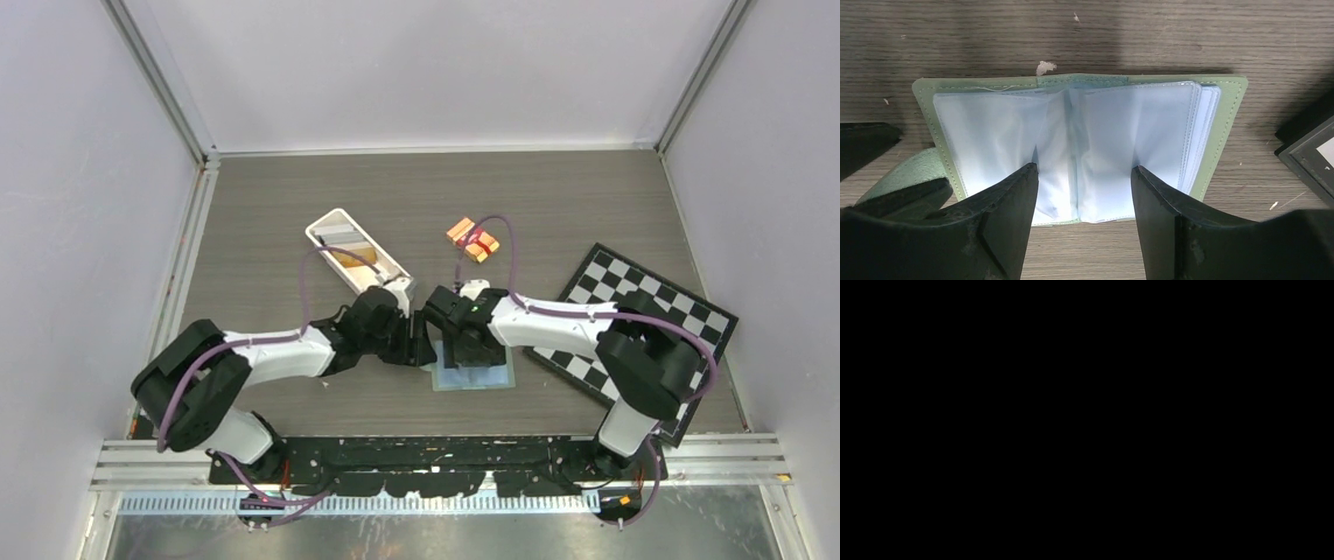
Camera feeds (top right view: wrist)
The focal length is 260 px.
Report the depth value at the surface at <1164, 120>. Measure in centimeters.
13.2 centimeters, roughly.

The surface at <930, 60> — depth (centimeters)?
That's 12.0 centimeters.

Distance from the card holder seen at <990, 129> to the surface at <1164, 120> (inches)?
Roughly 3.6 inches in a straight line.

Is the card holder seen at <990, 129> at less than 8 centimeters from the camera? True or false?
False.

